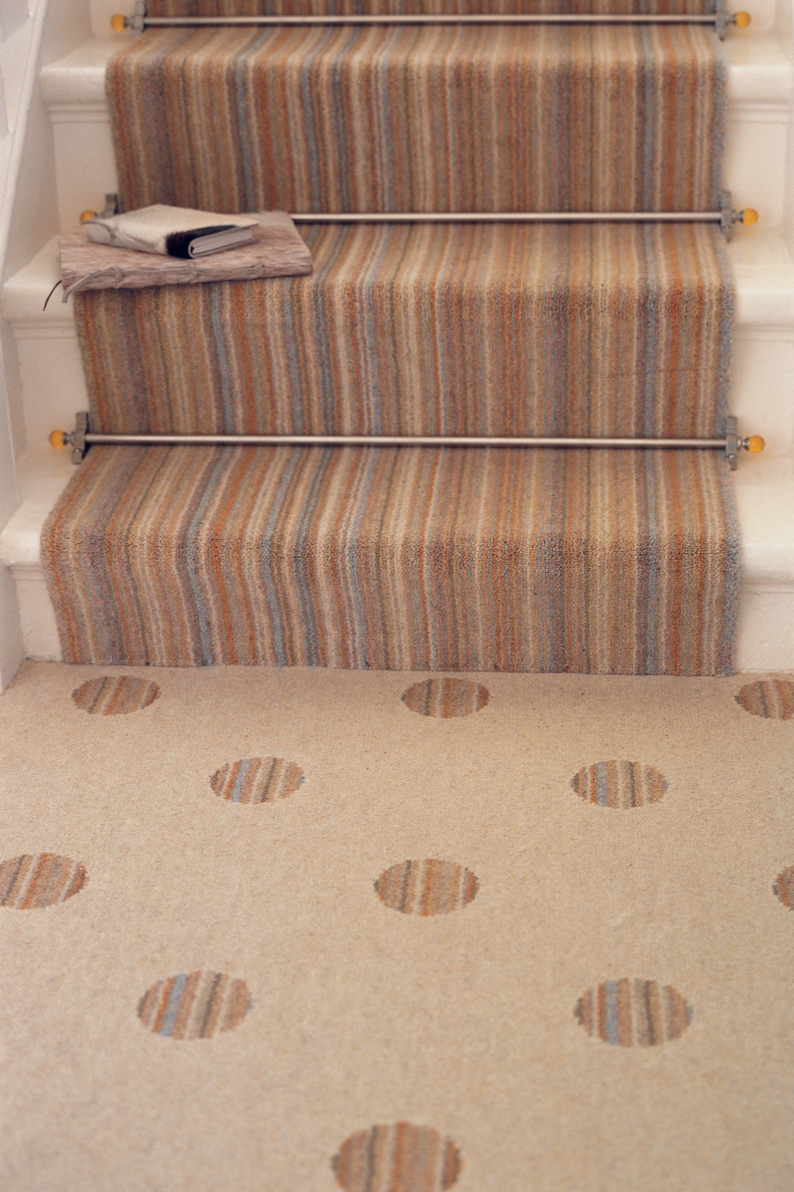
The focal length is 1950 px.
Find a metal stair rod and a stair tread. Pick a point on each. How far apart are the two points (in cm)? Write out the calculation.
Metal stair rod: at (389, 440), depth ≈ 212.6 cm
Stair tread: at (738, 52), depth ≈ 223.0 cm
Difference across the image ≈ 60.2 cm
Depth difference = 223.0 − 212.6 = 10.4 cm
Straight-line distance = √(difference across the image² + depth difference²) = √(60.2² + 10.4²) = 61.1 cm
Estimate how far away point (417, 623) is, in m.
2.040
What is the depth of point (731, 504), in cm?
201.7
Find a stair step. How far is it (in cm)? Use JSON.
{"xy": [738, 167], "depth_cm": 219.6}
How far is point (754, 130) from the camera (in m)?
2.183
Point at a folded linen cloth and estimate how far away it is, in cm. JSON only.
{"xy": [180, 271], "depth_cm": 206.5}
